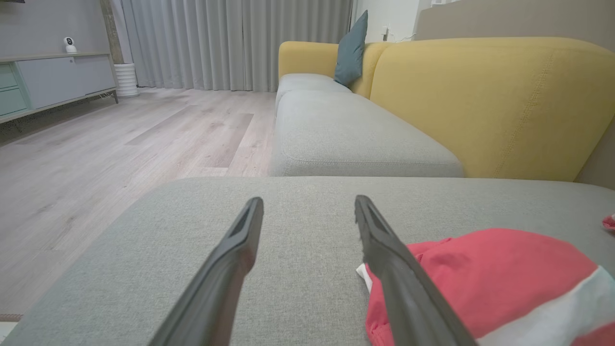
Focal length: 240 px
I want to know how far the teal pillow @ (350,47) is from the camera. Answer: Around 1.74 metres
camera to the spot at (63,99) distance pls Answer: Around 1.79 metres
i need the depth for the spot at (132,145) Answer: Around 1.48 metres
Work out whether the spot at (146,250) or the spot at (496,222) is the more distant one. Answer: The spot at (496,222)
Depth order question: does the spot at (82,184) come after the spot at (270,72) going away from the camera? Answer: Nope
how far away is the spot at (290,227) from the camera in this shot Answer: Around 0.31 metres
